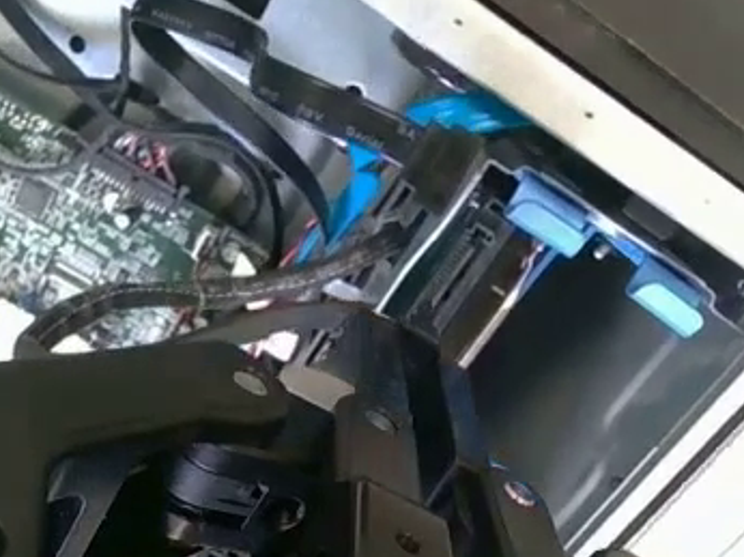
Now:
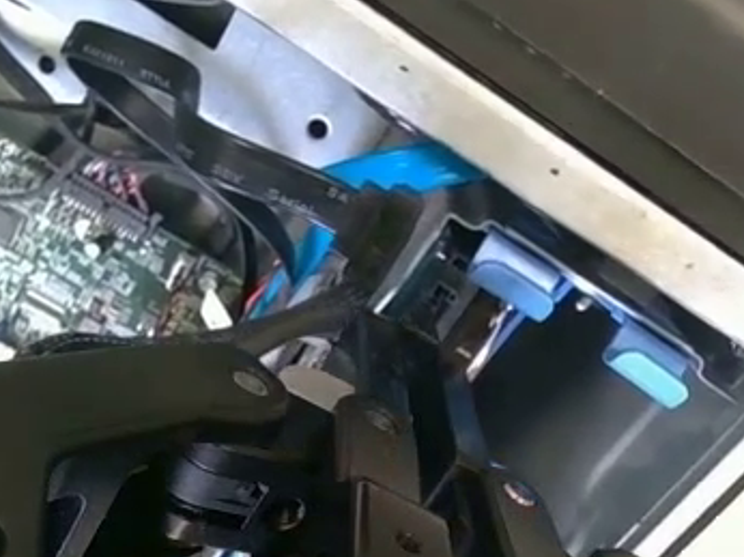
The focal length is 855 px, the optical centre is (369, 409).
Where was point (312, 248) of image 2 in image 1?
[345, 209]
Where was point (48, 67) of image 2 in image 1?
[78, 47]
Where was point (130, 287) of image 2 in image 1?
[156, 258]
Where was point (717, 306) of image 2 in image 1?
[731, 238]
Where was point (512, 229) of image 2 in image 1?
[546, 173]
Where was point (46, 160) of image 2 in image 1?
[77, 135]
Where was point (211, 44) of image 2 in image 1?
[255, 15]
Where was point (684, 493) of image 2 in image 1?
[699, 416]
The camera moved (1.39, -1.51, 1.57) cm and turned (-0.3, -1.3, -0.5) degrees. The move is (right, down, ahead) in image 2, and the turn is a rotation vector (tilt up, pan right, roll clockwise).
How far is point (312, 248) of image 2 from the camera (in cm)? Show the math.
Match in image 1: (345, 209)
Lens distortion: small
With the camera's turn undone = (345, 209) rotated by (0.3, 1.3, 0.5) degrees = (366, 204)
Shift in x = 366 - 312 = 54 px
Pixels from centre = 366 - 369 = -3 px
Depth = (focal length * move right - pixels from centre * move ahead) / shift = (855 * 1.39 - (-3) * 1.57) / 54 = (1188.45 - (-4.71)) / 54 = 1193.16 / 54 = 22.1 cm
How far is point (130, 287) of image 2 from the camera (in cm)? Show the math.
Match in image 1: (156, 258)
Lens distortion: small
With the camera's turn undone = (156, 258) rotated by (0.3, 1.3, 0.5) degrees = (178, 252)
Shift in x = 178 - 130 = 48 px
Pixels from centre = 178 - 369 = -191 px
Depth = (focal length * move right - pixels from centre * move ahead) / shift = (855 * 1.39 - (-191) * 1.57) / 48 = (1188.45 - (-299.87)) / 48 = 1488.32 / 48 = 31.0 cm
